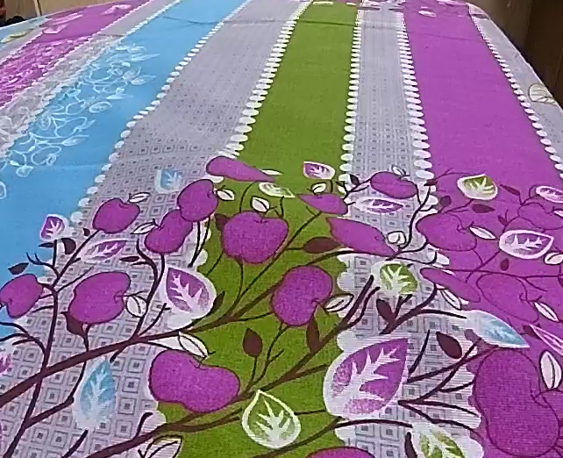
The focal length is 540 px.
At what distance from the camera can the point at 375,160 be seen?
0.717 feet

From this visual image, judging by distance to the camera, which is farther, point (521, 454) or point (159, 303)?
point (159, 303)

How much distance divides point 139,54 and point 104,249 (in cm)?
21.7

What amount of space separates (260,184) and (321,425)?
0.318 feet

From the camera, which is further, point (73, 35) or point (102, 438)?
point (73, 35)

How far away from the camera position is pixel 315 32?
1.205 ft

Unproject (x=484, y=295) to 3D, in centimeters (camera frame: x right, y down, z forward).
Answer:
(6.1, 1.8, 15.4)

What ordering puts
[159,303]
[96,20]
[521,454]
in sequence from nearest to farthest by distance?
1. [521,454]
2. [159,303]
3. [96,20]

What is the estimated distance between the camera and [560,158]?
0.740 feet

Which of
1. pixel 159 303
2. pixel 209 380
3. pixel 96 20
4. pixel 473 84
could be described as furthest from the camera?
pixel 96 20

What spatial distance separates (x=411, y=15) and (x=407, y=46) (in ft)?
0.316

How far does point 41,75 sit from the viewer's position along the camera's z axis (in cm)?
35.1

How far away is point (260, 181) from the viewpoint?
19.8cm

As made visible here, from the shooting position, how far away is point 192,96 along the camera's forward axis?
280 mm

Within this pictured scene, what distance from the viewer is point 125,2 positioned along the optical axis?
0.528 m

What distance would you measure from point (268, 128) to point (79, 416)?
0.511 feet

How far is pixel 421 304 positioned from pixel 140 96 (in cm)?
20.5

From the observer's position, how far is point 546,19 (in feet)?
3.620

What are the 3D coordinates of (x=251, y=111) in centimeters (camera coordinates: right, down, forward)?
(-1.5, -5.8, 26.0)

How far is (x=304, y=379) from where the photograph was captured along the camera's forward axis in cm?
13.3

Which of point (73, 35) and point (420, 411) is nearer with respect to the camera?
point (420, 411)

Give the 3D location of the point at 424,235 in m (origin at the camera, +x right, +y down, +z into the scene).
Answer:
(0.048, 0.001, 0.178)
